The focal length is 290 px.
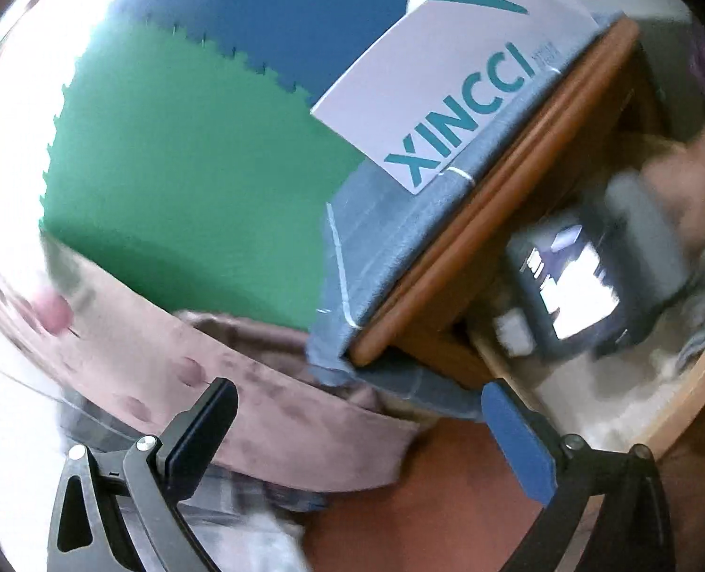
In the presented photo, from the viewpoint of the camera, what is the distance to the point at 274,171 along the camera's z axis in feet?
2.208

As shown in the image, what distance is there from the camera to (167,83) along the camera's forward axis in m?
0.450

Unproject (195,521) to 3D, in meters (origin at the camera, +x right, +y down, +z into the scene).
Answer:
(-0.519, 0.753, 0.605)

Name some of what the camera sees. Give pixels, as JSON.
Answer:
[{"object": "white XINCCI sheet", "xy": [456, 79]}, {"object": "blue-grey cloth", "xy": [385, 240]}]

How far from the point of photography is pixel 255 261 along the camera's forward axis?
812 mm

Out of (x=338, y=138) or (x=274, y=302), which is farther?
(x=274, y=302)

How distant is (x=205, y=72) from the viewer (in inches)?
18.45

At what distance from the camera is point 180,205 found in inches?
25.95

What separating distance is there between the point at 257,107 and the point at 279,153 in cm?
13.3

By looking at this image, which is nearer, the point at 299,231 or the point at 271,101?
the point at 271,101

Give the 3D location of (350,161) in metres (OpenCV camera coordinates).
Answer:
(-0.006, -0.316, 0.696)

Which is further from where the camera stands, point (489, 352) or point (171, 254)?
point (171, 254)

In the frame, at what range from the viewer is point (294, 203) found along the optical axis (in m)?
0.735

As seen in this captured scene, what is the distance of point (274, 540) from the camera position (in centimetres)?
67.5

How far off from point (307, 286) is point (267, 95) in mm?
554

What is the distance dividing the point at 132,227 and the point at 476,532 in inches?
49.71

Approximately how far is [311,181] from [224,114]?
0.286m

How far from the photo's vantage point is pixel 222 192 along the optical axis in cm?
67.3
